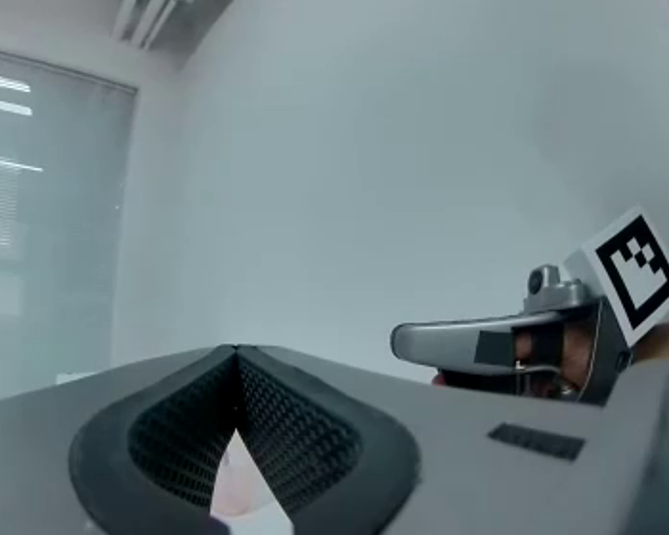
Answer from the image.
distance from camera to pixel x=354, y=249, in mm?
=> 762
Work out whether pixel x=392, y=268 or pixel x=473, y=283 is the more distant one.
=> pixel x=392, y=268
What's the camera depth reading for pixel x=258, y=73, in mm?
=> 1013
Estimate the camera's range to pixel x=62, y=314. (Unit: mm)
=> 1181
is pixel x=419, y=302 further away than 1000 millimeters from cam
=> No
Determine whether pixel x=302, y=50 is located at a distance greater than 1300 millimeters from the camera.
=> No
